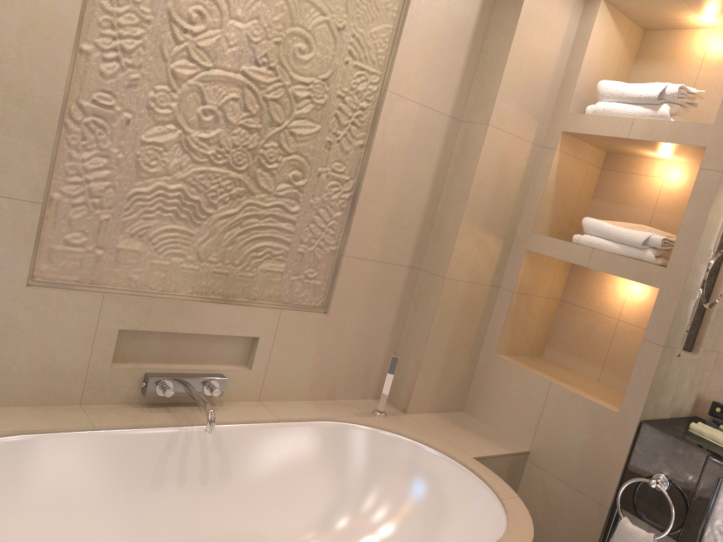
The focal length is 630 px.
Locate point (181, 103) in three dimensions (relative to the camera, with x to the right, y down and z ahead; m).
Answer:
(-0.55, -0.51, 1.91)

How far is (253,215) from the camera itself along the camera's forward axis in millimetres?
2157

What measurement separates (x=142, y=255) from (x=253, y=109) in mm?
593

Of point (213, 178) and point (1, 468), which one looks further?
point (213, 178)

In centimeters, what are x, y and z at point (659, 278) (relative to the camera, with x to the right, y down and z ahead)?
(108, 3, 228)

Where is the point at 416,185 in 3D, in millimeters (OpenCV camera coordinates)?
(222, -346, 2545)

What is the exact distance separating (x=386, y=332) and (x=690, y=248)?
1.20 meters

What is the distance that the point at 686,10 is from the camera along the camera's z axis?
8.20 feet

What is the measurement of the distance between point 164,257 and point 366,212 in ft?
2.62

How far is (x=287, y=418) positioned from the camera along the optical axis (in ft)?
7.41

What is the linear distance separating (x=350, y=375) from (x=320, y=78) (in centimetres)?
119

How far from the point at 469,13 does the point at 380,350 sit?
4.64 ft

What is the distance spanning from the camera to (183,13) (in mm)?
1846

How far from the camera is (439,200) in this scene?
2.65 m

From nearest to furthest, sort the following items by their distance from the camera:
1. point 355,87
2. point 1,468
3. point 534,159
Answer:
point 1,468, point 355,87, point 534,159

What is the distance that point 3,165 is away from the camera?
164 cm

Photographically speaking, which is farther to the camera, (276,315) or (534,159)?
(534,159)

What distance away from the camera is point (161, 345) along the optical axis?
2093mm

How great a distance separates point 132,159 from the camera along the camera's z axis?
1.86 metres

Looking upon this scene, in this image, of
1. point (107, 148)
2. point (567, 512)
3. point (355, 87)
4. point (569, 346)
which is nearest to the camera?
point (107, 148)

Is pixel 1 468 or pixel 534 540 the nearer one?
pixel 1 468

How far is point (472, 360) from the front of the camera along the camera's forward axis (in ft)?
9.28

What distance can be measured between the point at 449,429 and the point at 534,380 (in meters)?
0.41
